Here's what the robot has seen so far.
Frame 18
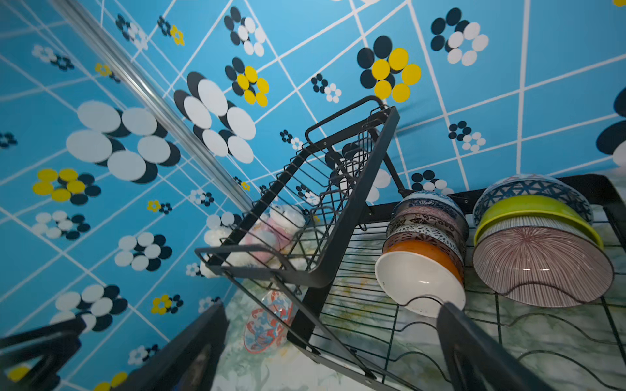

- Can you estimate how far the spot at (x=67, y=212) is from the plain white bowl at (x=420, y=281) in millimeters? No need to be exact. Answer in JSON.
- {"answer_mm": 775}
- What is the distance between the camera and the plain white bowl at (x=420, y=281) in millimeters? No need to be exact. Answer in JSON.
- {"answer_mm": 335}
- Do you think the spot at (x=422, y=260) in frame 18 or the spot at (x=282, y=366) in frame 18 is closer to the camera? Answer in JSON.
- {"answer": "spot at (x=422, y=260) in frame 18"}
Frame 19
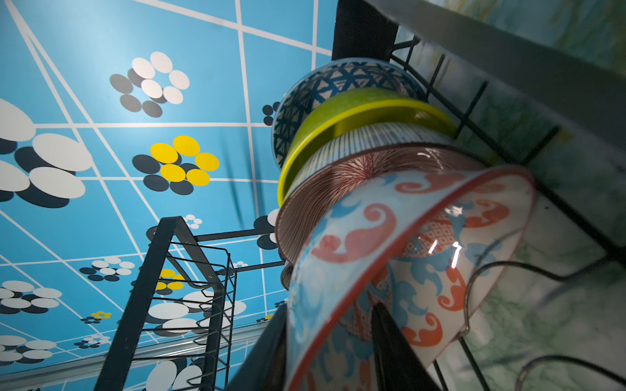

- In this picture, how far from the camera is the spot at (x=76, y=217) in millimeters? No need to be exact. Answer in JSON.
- {"answer_mm": 354}
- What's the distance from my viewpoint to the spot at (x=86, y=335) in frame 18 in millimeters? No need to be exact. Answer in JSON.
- {"answer_mm": 497}
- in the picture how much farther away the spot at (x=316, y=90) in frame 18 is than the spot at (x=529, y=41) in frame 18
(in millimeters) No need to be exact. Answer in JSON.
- {"answer_mm": 161}
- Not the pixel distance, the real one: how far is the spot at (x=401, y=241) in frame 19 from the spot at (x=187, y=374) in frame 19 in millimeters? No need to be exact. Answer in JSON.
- {"answer_mm": 919}
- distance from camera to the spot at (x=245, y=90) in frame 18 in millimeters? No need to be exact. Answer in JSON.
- {"answer_mm": 534}
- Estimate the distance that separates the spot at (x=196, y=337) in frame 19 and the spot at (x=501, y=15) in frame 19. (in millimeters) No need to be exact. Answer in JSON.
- {"answer_mm": 950}
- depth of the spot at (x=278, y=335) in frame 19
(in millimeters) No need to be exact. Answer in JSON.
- {"answer_mm": 74}
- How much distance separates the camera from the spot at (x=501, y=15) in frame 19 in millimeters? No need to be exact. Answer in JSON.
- {"answer_mm": 116}
